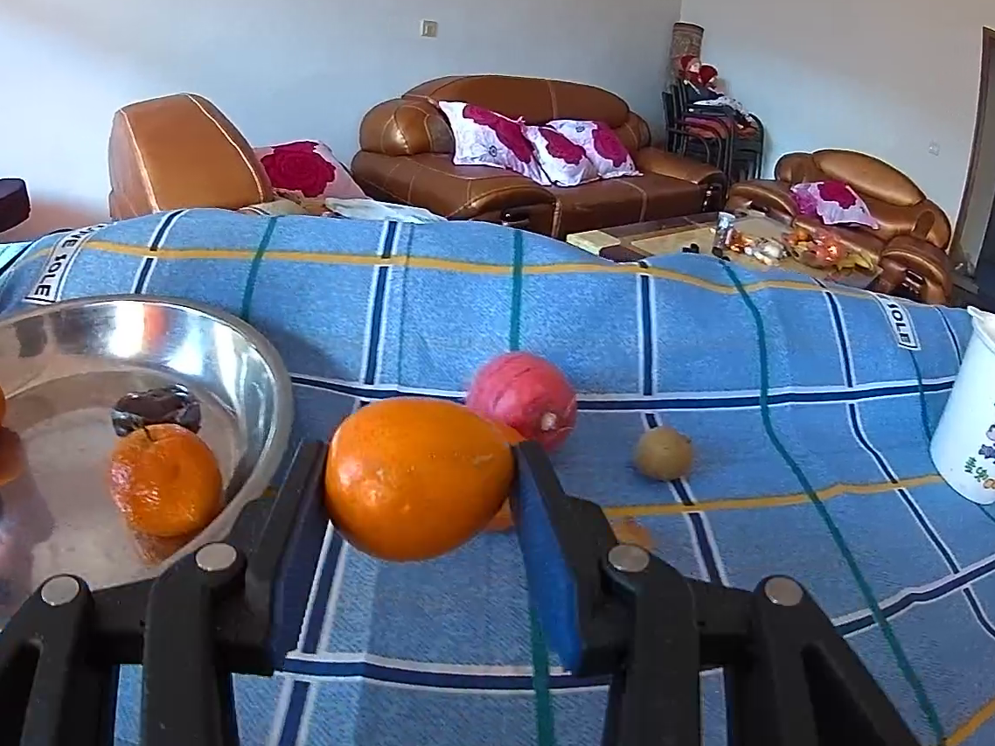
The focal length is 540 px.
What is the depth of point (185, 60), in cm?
197.9
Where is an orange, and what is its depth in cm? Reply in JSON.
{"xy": [418, 477], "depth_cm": 9.9}
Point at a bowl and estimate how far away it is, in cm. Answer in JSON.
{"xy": [237, 345], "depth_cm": 26.5}
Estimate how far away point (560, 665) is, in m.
0.148
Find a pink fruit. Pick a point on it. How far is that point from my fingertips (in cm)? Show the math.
Where the fingertips would meet: pixel (421, 464), depth ≈ 12.9 cm
Pink fruit: pixel (521, 397), depth ≈ 22.4 cm
Forward = object depth − fingertip depth = 22.4 − 12.9 = 9.5 cm
Right of the fingertips ≈ 4.3 cm
Down from the fingertips ≈ -0.2 cm
Distance = √(forward² + right² + down²) = √(9.5² + 4.3² + (-0.2)²) = 10.4 cm
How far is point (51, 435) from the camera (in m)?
0.230
